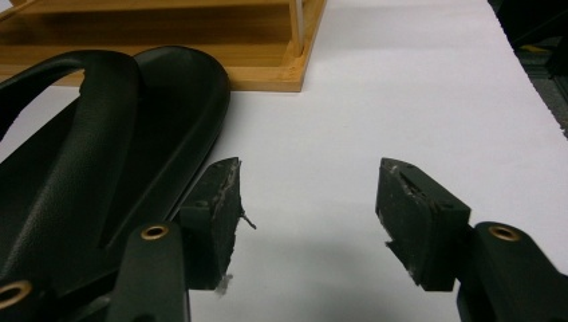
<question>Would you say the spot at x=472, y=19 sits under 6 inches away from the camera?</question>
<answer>no</answer>
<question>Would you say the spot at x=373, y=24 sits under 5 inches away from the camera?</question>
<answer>no</answer>
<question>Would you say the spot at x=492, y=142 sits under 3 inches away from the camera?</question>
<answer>no</answer>
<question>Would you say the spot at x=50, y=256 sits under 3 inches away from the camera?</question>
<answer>no</answer>
